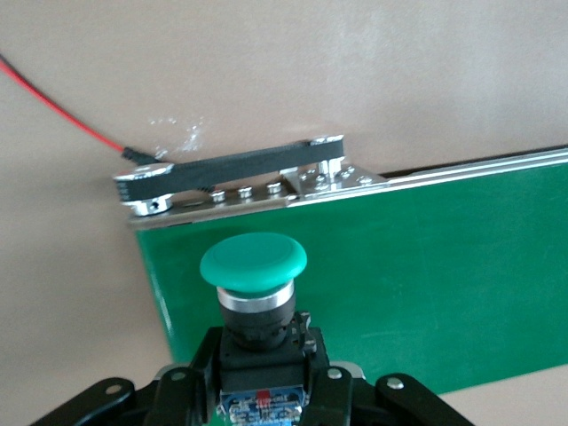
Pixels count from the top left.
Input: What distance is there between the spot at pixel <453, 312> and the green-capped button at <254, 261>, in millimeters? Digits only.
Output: 153
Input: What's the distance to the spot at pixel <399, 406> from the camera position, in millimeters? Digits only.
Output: 98
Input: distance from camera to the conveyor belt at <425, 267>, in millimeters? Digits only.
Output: 198
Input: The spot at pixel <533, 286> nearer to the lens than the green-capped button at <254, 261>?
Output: No.
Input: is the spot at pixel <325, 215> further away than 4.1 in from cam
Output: Yes.
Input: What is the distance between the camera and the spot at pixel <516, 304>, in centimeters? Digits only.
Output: 21.8
